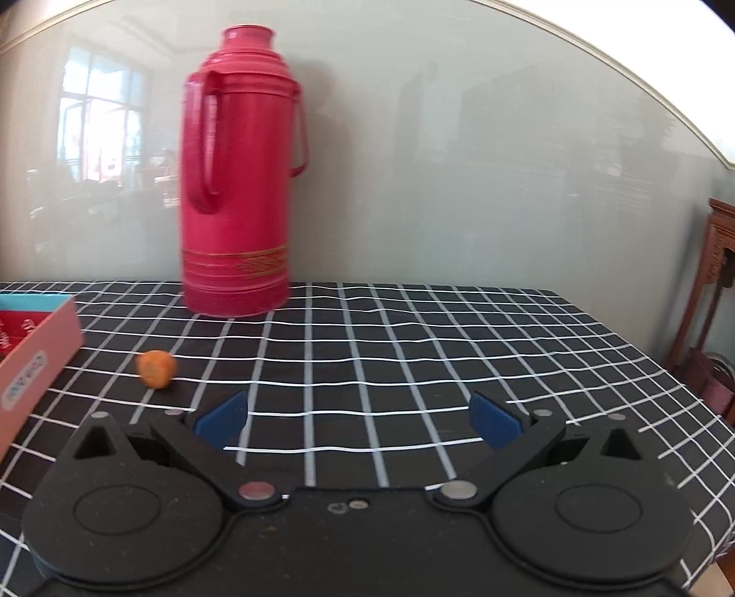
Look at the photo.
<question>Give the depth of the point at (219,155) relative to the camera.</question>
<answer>approx. 11.9 in</answer>
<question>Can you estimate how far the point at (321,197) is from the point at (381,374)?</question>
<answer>approx. 11.7 in</answer>
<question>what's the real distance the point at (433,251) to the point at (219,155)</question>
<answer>approx. 14.2 in</answer>
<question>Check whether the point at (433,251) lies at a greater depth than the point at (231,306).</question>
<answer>yes</answer>
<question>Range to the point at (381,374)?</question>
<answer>approx. 12.0 in</answer>
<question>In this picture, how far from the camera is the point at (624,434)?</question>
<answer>approx. 2.6 in</answer>
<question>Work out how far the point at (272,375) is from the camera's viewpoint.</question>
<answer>approx. 11.3 in</answer>
